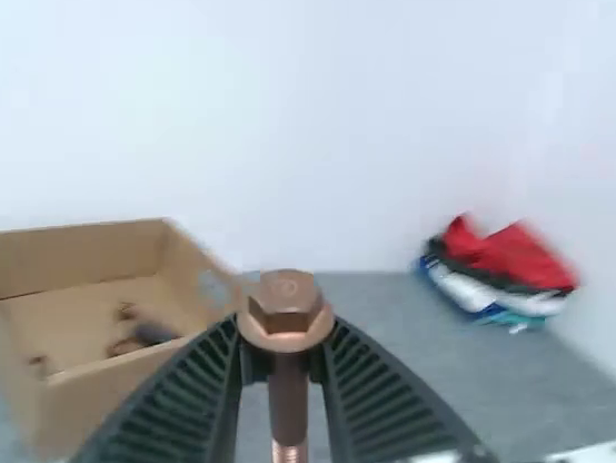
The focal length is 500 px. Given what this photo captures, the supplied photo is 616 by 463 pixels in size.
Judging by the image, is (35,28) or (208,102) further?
(208,102)

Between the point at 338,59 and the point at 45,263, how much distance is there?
1.213ft

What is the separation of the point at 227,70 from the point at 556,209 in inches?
20.72

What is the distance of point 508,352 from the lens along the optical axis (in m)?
0.640

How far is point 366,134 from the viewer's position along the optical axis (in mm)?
633

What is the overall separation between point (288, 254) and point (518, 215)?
0.395 meters

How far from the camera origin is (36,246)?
0.446 meters

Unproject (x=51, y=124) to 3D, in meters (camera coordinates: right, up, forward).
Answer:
(-0.232, 0.097, 0.459)

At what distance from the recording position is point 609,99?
68.2cm

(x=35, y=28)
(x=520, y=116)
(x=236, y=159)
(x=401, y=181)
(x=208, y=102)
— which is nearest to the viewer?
(x=35, y=28)

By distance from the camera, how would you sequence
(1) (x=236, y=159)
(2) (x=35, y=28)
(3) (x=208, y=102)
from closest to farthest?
(2) (x=35, y=28), (3) (x=208, y=102), (1) (x=236, y=159)

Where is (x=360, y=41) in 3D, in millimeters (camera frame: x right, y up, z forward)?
(60, 216, 574)

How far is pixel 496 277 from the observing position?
69.3cm

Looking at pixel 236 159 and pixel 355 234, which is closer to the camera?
pixel 236 159

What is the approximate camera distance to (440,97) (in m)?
0.664

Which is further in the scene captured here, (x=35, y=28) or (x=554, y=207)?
(x=554, y=207)

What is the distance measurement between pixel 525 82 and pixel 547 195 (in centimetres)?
17.1

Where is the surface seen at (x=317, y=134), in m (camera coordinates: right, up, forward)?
(0.011, 0.116, 0.599)

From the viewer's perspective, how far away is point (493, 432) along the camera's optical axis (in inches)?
18.96

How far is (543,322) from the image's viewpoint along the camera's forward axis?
0.715 m

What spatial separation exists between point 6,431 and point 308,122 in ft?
1.358

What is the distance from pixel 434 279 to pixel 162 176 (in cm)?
41.1

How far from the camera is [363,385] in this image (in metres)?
0.095
